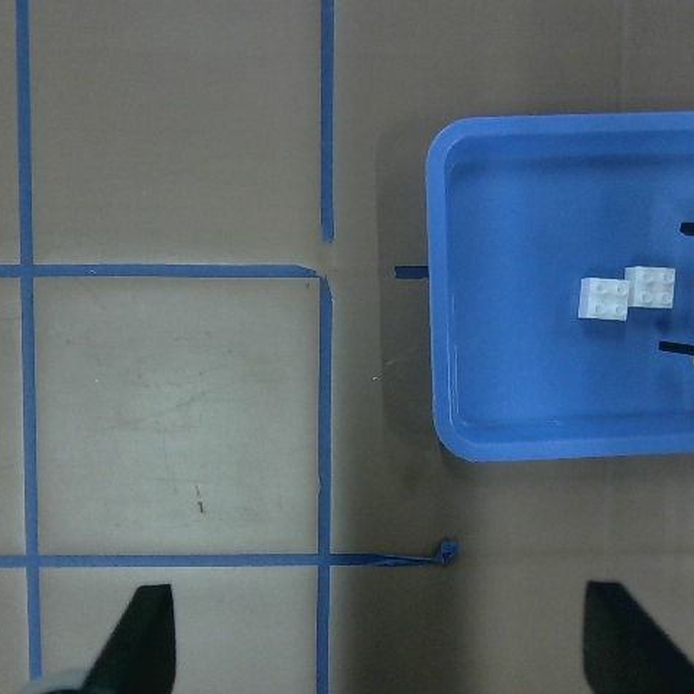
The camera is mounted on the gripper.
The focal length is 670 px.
Input: Camera view: the tray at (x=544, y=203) left or right of the gripper? Format: JSON
Output: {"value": "right"}
Input: Calculate the gripper-frame translation, excluding approach, that aligns the gripper with the white block at (x=605, y=297). [cm] Format: JSON Positive means right and down.
Output: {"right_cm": 20.4, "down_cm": -5.9}
Input: With 20 cm more along my pointing direction, would I still be short of the tray? Format: JSON
Output: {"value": true}
Input: wrist view, how much up or down to line the jaws with the tray? [cm] Format: JSON Count down as positive.
Output: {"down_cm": -13.5}
Input: how far in front of the tool tip is the white block at (x=605, y=297), along the approach
[cm] Format: JSON
Output: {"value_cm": 37.6}
